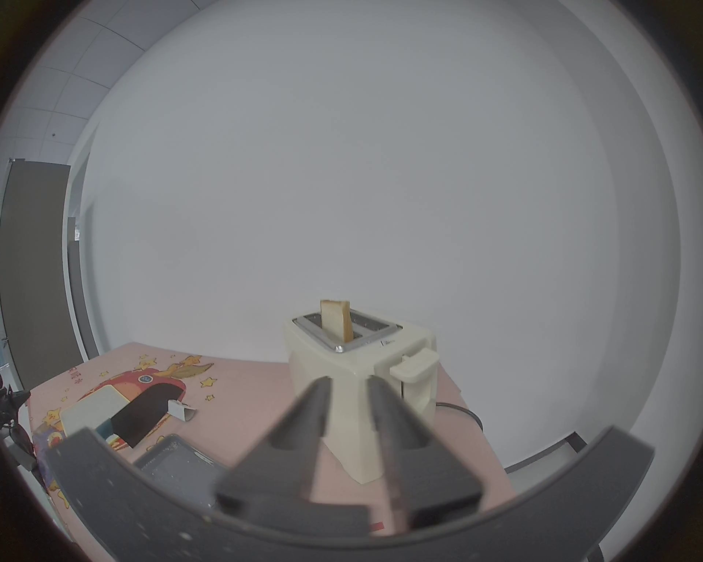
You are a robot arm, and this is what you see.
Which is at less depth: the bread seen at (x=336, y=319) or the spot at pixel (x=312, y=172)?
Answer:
the bread seen at (x=336, y=319)
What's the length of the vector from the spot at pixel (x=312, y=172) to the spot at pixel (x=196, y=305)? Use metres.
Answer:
0.475 meters
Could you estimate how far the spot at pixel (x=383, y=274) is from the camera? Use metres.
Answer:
0.391 meters
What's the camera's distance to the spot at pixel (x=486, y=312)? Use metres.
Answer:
0.375 meters
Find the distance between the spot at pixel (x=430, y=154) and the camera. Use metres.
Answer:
0.348 meters
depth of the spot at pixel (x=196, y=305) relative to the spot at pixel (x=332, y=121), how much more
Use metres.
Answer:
0.094 meters
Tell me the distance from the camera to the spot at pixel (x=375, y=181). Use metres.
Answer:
0.369 meters
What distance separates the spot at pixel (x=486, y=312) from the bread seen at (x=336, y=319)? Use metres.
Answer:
0.362 meters
